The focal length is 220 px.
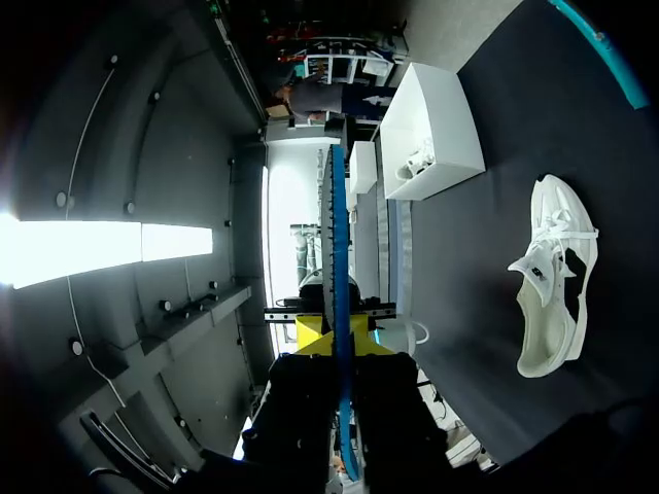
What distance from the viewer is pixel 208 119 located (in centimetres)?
297.2

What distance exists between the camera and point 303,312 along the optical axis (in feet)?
0.694

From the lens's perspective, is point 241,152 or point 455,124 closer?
point 455,124

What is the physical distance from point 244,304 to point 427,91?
210.41 inches

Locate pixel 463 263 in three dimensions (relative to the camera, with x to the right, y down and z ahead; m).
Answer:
(0.316, 0.028, 0.515)

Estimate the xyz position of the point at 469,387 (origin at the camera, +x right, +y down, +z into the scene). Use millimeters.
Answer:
(335, 363, 431)

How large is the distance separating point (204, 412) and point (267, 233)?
3979mm

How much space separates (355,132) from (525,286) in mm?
3559

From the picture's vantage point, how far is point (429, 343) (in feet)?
2.323

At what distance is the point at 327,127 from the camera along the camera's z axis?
13.114ft

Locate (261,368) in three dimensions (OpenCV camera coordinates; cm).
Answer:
(-224.1, 308.4, 486.3)

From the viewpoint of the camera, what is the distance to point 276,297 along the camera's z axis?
4.796 metres

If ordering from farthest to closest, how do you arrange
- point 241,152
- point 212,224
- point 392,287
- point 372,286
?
point 241,152 → point 212,224 → point 372,286 → point 392,287

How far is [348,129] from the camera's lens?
120.32 inches

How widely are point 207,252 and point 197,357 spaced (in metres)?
1.997

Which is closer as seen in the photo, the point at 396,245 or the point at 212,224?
the point at 396,245

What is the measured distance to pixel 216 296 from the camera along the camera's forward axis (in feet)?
11.154

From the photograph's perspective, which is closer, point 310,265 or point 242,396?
point 310,265

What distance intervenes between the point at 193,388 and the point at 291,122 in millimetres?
5744

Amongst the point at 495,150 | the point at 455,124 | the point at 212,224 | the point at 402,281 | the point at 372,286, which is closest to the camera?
the point at 495,150

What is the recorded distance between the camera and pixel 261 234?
15.266 feet

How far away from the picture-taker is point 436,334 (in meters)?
0.661

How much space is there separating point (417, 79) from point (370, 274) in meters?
1.533
